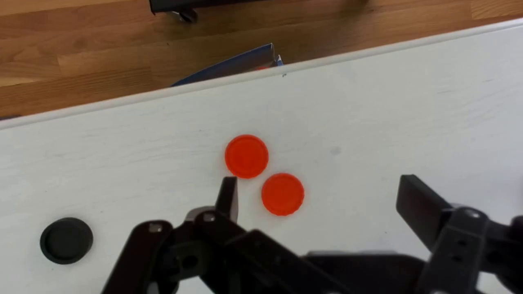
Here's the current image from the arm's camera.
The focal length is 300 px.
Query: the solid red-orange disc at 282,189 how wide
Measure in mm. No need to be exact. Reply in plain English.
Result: The solid red-orange disc at 282,189 has a width of 31 millimeters.
